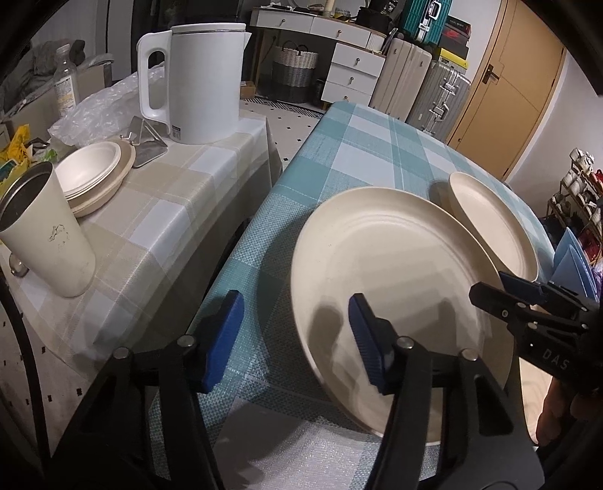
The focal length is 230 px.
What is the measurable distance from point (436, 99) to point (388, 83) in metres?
0.364

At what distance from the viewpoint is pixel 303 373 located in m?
0.106

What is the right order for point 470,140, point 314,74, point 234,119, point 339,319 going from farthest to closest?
point 470,140
point 314,74
point 234,119
point 339,319

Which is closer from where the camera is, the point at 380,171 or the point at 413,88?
the point at 380,171

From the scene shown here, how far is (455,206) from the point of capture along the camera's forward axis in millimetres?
214

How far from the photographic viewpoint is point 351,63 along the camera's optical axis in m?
1.244

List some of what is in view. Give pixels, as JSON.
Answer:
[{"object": "bottle label", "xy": [64, 92]}]

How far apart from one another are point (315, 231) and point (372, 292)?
56mm

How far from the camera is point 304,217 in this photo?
0.181 metres

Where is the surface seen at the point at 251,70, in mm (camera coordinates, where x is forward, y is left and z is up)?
(1594, 379, 1407)

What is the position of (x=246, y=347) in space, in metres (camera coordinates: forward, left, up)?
(0.110, 0.026, -0.060)

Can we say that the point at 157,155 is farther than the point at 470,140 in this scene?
No

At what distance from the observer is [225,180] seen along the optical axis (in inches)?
14.44

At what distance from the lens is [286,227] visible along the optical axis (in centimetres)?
17.0

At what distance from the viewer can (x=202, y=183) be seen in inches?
12.17

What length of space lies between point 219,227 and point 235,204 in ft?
0.206

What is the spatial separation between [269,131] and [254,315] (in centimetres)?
47.9

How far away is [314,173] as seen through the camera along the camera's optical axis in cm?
22.3
